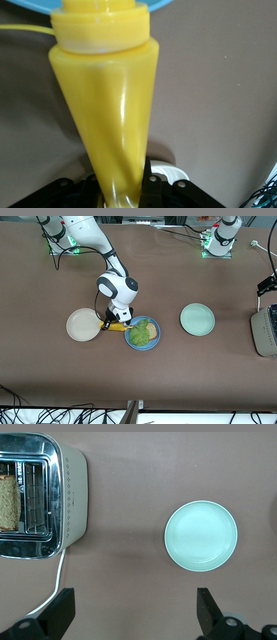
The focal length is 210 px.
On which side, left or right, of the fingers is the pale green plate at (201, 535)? right
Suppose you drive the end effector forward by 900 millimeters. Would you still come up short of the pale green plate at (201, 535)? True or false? false
